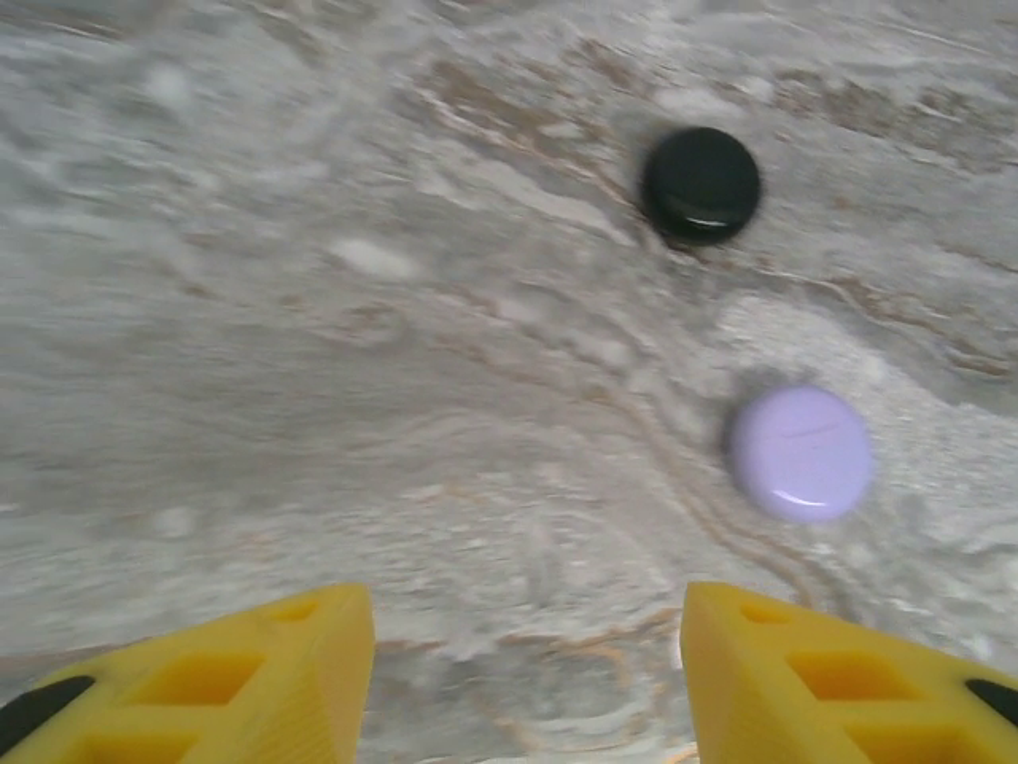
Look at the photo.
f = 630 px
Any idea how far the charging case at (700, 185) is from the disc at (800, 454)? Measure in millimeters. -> 106 mm
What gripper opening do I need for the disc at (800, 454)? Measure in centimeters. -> 4.7 cm
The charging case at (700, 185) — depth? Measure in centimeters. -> 23.5 cm
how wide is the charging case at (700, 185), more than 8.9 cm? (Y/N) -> N
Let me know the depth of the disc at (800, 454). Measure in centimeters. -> 21.7 cm
